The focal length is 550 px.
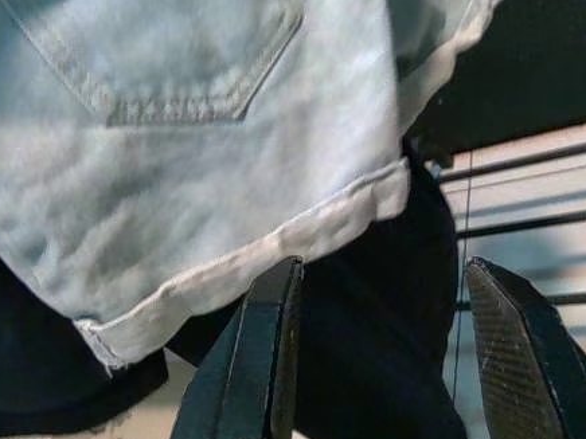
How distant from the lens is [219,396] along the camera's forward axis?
0.074m

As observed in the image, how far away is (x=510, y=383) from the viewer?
0.279 ft

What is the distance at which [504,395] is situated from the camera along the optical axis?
88 millimetres

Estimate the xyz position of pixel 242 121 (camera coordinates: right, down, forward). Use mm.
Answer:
(-21, -42, 235)

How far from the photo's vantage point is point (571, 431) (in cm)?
6.5

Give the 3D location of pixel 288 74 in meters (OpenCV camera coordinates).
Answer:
(-0.002, -0.065, 0.241)

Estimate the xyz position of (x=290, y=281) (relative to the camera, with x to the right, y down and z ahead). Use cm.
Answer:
(0.0, 1.1, 9.6)

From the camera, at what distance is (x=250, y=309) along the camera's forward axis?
0.290ft

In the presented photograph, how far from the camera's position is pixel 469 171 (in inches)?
33.35

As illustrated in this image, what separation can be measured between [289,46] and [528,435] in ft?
0.652

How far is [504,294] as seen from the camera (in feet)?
0.301

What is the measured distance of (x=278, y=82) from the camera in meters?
0.240

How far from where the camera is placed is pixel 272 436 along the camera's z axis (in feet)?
0.227
